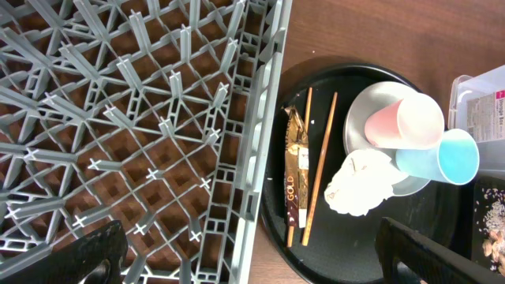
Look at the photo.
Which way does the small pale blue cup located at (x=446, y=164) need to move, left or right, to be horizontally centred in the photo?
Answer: Left
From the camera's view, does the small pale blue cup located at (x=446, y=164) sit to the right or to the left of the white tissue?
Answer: Right
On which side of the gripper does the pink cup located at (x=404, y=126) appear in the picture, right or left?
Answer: Right
